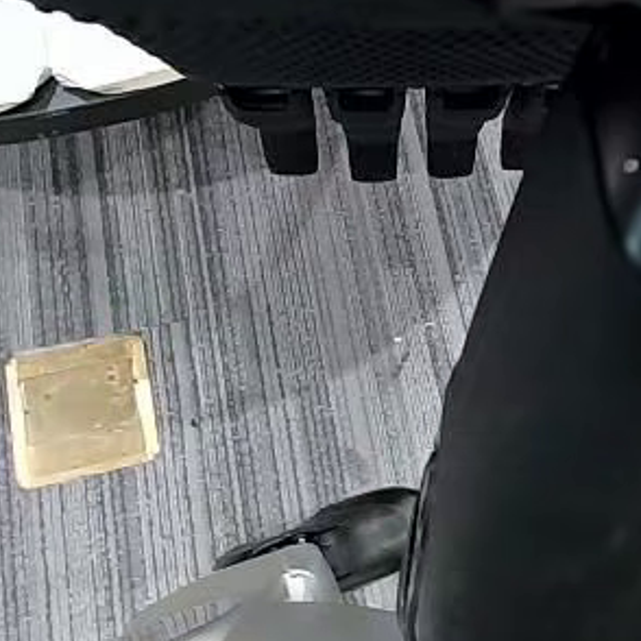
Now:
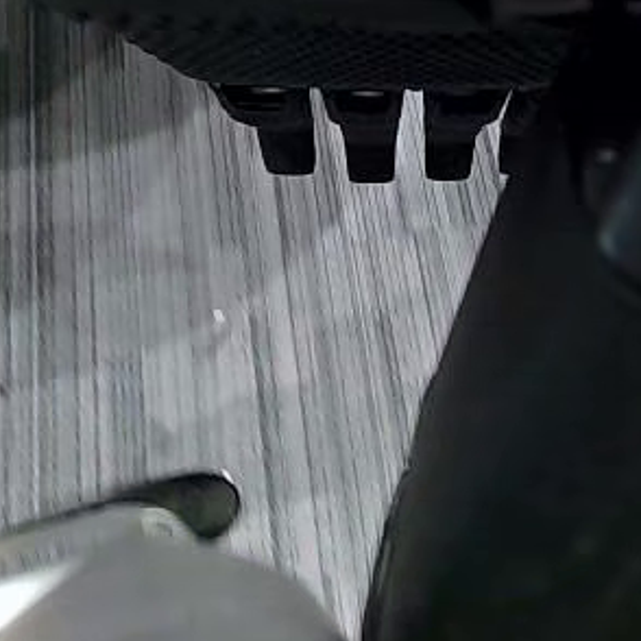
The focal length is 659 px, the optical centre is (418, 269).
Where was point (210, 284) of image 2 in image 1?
[384, 306]
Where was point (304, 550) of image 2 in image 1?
hidden
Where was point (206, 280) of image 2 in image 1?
[380, 302]
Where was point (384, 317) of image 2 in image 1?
hidden
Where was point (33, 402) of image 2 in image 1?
[226, 433]
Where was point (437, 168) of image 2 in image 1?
on the gripper
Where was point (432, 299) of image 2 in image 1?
hidden
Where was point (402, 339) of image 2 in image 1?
hidden
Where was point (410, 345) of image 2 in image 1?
hidden
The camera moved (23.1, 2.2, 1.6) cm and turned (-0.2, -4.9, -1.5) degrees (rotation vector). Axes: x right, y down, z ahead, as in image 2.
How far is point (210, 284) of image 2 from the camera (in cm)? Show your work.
Same point in image 1: (384, 306)
Lens distortion: small
Without the rotation = (384, 306) rotated by (0.2, 4.9, 1.5) degrees = (439, 303)
Disparity in x = 439 - 210 = 229 px
Pixels from centre = 439 - 418 = 21 px
Depth = (focal length * move right - pixels from centre * move ahead) / disparity = (659 * 23.1 - 21 * 1.6) / 229 = (15222.9 - 33.6) / 229 = 15189.3 / 229 = 66.3 cm
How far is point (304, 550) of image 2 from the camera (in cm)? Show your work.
Same point in image 1: hidden, so can't triangulate
Estimated depth ~ 58.6 cm
